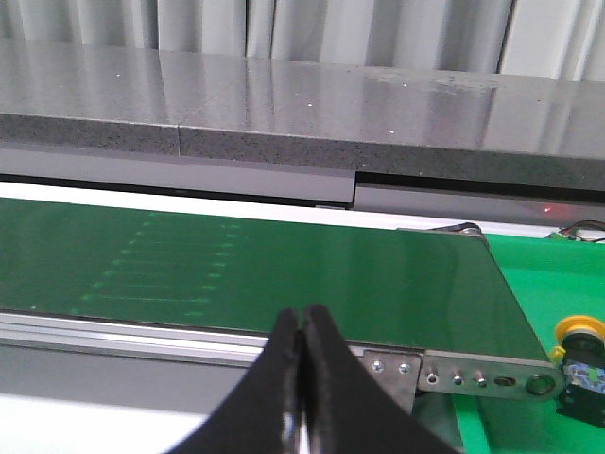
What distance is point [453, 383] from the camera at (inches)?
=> I'd estimate 10.7 in.
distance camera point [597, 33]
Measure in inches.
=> 39.6 in.
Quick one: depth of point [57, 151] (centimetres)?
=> Around 59.5 cm.
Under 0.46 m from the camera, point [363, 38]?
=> no
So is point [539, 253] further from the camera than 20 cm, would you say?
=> yes
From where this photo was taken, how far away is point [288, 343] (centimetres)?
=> That's 9.2 cm.
